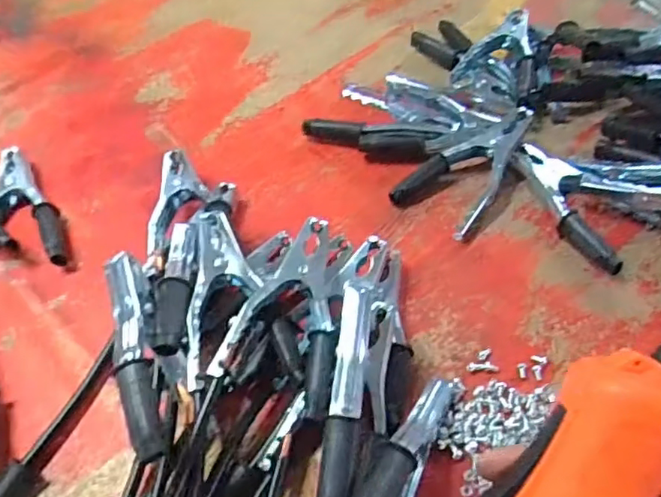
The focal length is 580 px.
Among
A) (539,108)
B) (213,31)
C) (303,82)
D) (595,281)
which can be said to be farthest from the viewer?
(213,31)

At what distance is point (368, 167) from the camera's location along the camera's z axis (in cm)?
56.6

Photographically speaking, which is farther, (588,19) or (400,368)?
(588,19)

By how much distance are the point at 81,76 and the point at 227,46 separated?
6.50 inches

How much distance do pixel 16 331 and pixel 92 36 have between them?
0.397 metres

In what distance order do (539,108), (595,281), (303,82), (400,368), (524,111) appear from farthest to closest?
1. (303,82)
2. (539,108)
3. (524,111)
4. (595,281)
5. (400,368)

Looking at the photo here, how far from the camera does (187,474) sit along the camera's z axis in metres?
0.357

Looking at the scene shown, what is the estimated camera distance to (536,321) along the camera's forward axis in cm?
45.1

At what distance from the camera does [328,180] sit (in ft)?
1.817

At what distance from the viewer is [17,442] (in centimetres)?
42.9

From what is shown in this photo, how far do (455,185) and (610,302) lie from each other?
6.77 inches

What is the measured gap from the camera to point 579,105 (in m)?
0.578

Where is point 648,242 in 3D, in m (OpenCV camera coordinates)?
(0.276, -0.005, 0.487)

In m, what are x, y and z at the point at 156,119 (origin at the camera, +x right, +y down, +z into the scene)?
(-0.181, -0.134, 0.625)

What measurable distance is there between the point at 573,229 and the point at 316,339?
24.2 centimetres

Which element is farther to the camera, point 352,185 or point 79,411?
point 352,185

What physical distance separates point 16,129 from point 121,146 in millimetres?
119

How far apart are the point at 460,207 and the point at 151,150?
0.312 m

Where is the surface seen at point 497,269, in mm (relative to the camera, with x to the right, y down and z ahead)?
(142, 18, 483)

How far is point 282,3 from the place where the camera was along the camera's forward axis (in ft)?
2.404

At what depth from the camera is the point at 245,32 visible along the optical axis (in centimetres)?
70.3

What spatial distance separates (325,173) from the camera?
56.1cm
